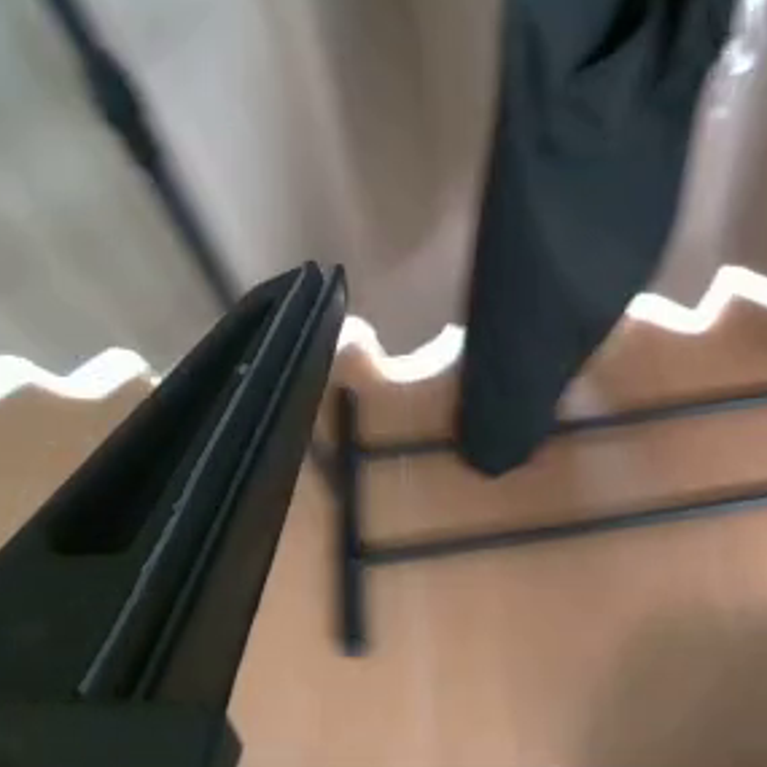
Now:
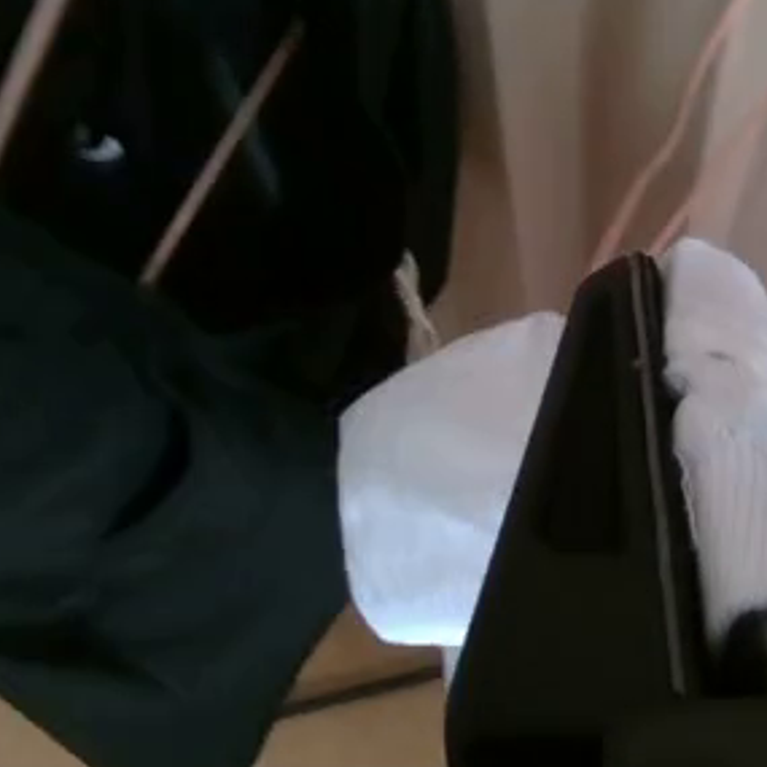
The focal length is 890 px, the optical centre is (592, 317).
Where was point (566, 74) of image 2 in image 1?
out of view
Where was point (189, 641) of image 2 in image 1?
[570, 259]
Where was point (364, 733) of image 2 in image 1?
[528, 575]
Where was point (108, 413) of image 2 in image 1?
out of view
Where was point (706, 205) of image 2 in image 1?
out of view
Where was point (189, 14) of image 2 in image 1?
out of view
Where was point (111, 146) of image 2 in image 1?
out of view
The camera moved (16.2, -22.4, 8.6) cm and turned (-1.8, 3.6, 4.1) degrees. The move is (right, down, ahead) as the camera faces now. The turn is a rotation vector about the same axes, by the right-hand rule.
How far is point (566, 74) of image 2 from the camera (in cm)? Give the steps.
Same point in image 1: out of view, so can't triangulate
Depth by eye ≈ 81.2 cm
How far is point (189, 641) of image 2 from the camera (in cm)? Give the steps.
Same point in image 1: (570, 259)
Lens distortion: small
Corrected for the turn = (570, 259) rotated by (1.8, -3.6, -4.1) degrees = (509, 234)
Shift in y = 234 - 641 = -407 px
Pixels from centre = 234 - 317 = -83 px
Depth = (focal length · move down - pixels from centre · move ahead) / shift = (890 · (-22.4) - (-83) · 8.6) / (-407) = (-19936 - (-713.8)) / (-407) = -19222.2 / (-407) = 47.2 cm
